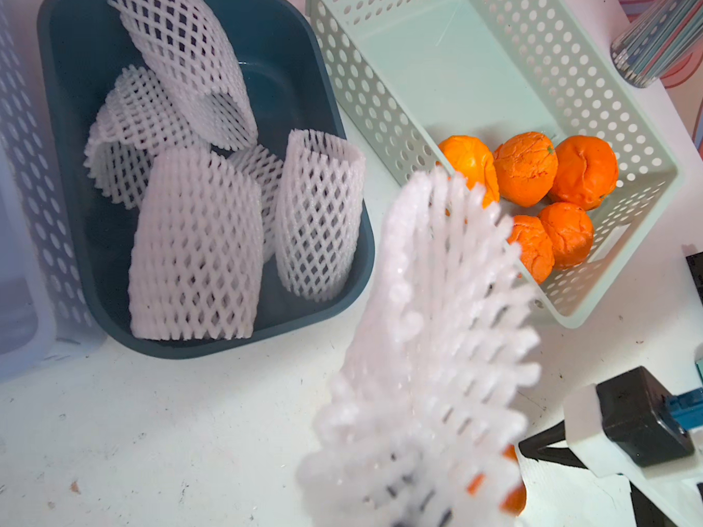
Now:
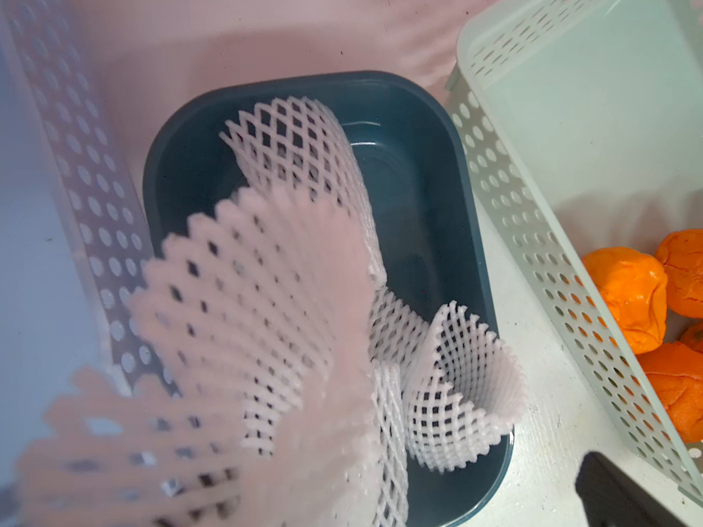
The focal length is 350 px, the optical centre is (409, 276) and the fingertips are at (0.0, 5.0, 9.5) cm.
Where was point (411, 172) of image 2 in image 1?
[288, 86]
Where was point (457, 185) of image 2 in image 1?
[315, 70]
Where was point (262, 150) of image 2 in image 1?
[142, 4]
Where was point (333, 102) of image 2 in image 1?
[208, 0]
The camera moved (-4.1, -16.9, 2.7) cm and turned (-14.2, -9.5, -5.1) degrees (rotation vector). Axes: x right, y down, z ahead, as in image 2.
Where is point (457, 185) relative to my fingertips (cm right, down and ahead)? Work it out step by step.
Match in image 1: (315, 70)
Lens distortion: small
Without the rotation = (315, 70) rotated by (14.2, 9.5, 5.1) degrees = (388, -68)
Disparity in y = -68 − 185 = -253 px
Pixels from centre = -68 − 276 = -344 px
Depth = (focal length × move down − pixels from centre × move ahead) ÷ disparity = (350 × (-16.9) − (-344) × 2.7) ÷ (-253) = (-5915 − (-928.8)) ÷ (-253) = -4986.2 ÷ (-253) = 19.7 cm
Right of the camera ≈ 2.7 cm
Down from the camera ≈ -4.8 cm
From the fingertips = (right, down, depth) − fingertips = (2.7, -4.8, 19.7) − (0.0, 5.0, 9.5) = (2.7, -9.8, 10.2) cm
Would closing now pinch that exact spot? no
